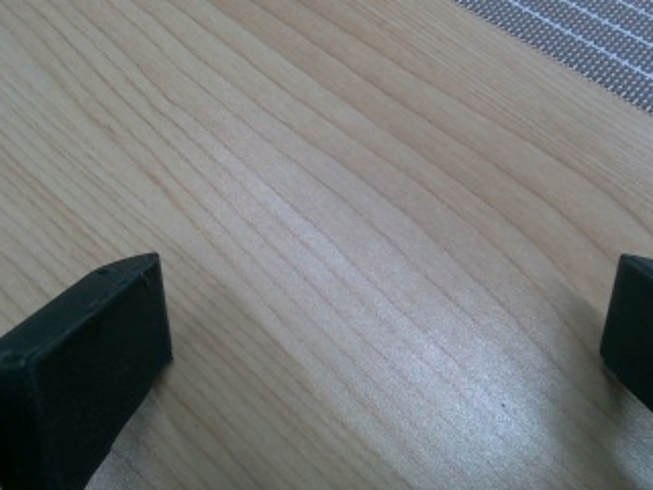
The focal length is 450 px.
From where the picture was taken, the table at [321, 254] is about eleven centimetres away.
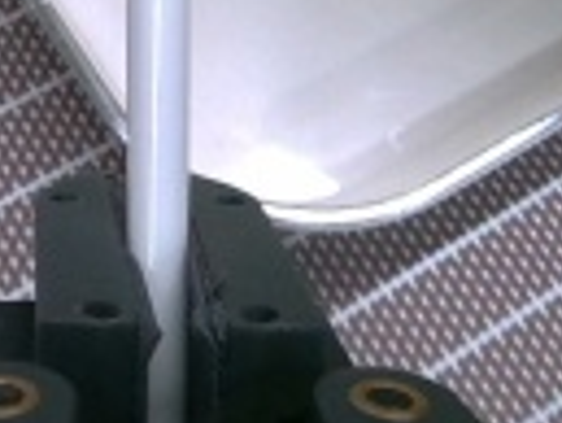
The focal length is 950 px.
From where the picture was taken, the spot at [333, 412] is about eight centimetres away.
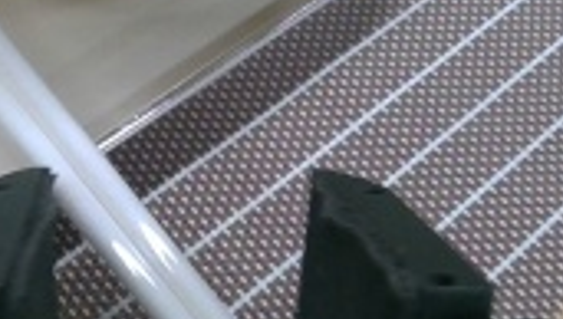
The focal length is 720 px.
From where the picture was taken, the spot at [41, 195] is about nine centimetres away.
